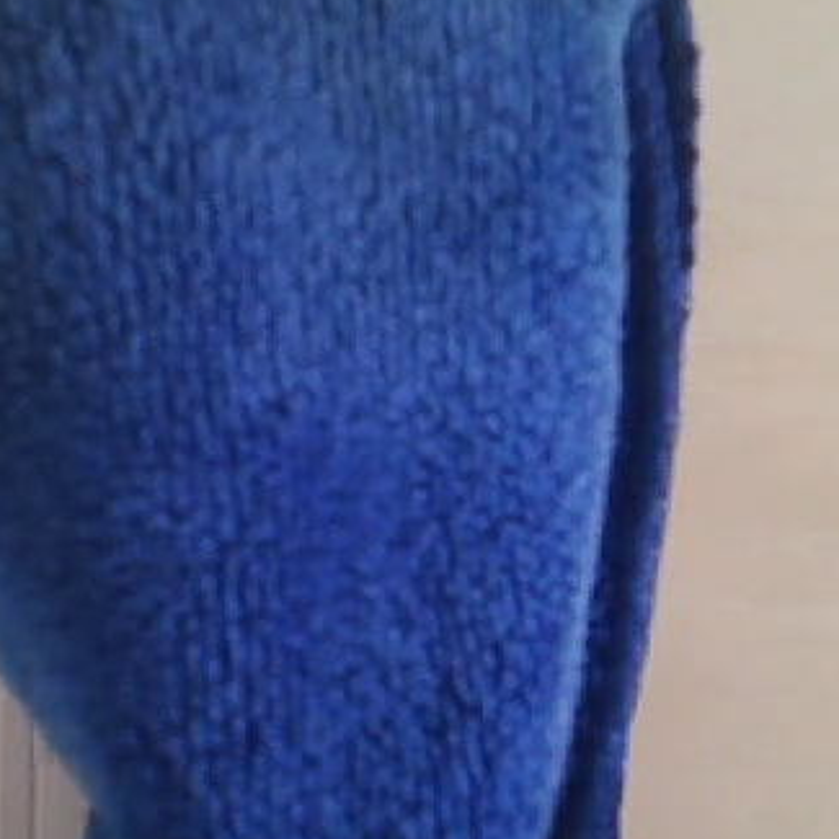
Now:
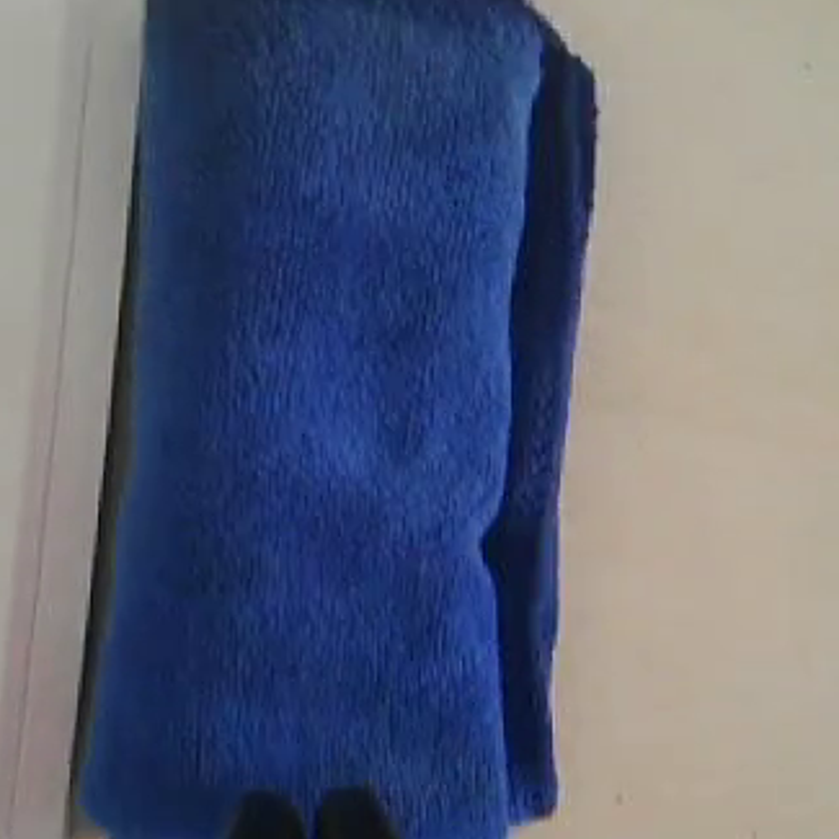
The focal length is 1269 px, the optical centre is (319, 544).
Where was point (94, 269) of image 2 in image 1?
hidden
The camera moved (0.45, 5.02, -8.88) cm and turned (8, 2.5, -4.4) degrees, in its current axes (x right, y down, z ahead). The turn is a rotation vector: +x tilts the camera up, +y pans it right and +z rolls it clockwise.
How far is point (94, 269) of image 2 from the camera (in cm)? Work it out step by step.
In image 1: hidden, so can't triangulate
Depth ≈ 22.9 cm
